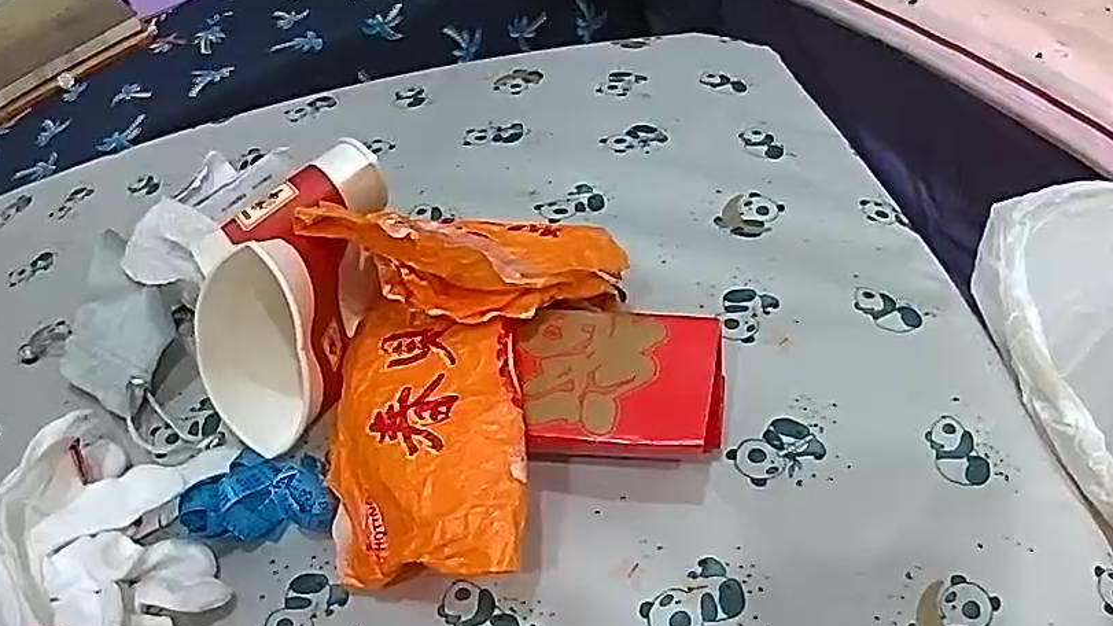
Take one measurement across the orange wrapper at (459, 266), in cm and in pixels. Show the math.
True size ≈ 3.5 cm
Edges: (455, 319), (463, 221)
Apparent size = √((463 − 455)² + (319 − 221)²) = 98 px
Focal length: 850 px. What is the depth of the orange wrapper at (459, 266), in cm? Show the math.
Distance from the camera = focal length × true size ÷ apparent size = 850 × 3.5 ÷ 98 = 30.4 cm
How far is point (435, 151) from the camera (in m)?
0.47
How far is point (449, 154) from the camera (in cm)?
46.8
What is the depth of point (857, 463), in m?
0.29
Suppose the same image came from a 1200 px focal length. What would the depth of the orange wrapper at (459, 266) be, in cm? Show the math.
Distance from the camera = focal length × true size ÷ apparent size = 1200 × 3.5 ÷ 98 = 42.9 cm
